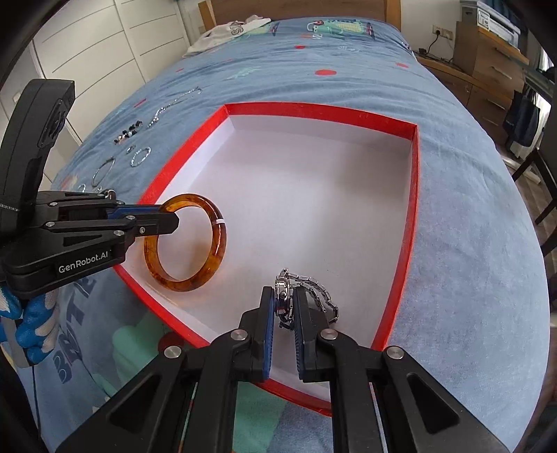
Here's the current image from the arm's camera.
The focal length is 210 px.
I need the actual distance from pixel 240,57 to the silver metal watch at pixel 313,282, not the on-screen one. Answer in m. The straight-line distance between pixel 240,57 and the silver metal watch at pixel 313,282 is 0.754 m.
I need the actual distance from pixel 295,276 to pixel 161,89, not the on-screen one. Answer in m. The straight-line distance between pixel 295,276 and pixel 161,89 is 0.727 m.
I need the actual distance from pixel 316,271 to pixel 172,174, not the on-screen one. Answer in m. The straight-line distance between pixel 316,271 and pixel 172,174 is 0.158 m.
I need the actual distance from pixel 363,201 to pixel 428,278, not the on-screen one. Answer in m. The straight-line distance between pixel 363,201 and pixel 428,278 is 0.075 m.
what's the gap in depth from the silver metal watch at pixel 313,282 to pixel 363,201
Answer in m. Pixel 363,201 sits deeper in the scene than the silver metal watch at pixel 313,282, by 0.025 m.
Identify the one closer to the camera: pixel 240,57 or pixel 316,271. When pixel 240,57 and pixel 316,271 are compared by distance to the camera, the closer is pixel 316,271.
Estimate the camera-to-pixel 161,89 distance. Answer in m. The camera is separated from pixel 161,89 by 0.478 m.
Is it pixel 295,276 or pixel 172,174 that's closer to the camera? The nearer to the camera, of pixel 295,276 and pixel 172,174, is pixel 295,276.
